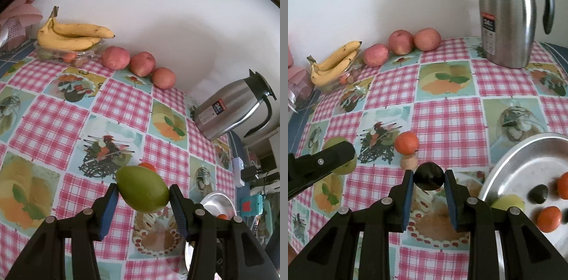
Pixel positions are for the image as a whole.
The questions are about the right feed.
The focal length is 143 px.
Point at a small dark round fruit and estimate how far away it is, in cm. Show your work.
Position in the image: (429, 175)
Edges: (417, 168), (441, 186)
Size in pixels = √((441 − 417)² + (186 − 168)²) = 30 px
Real size ≈ 2.6 cm
Distance = focal length × real size / size in pixels = 143 × 2.6 / 30 = 12.4 cm
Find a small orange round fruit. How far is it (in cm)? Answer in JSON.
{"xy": [406, 141], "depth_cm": 20.1}
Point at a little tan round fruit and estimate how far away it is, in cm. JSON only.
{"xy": [408, 162], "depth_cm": 19.7}
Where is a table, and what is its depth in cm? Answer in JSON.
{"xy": [449, 117], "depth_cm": 23.5}
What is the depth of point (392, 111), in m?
0.273
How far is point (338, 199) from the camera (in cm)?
21.9
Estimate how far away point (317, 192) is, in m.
0.239
